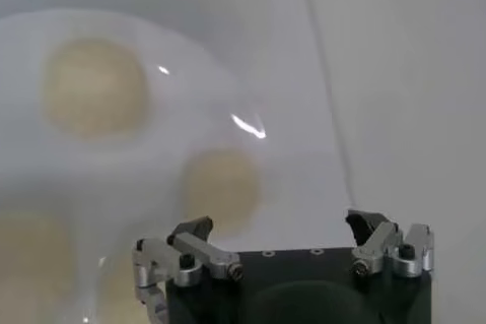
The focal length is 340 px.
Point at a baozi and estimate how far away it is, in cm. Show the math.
Position in the image: (221, 184)
Edges: (221, 150), (221, 233)
Span in pixels = 233 - 150 = 83 px
True span: about 8.7 cm
Distance from the camera = focal length * true span / span in pixels = 340 * 8.7 / 83 = 35.6 cm
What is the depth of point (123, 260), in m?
0.28
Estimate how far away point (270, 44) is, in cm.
46.6
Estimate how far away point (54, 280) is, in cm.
24.4
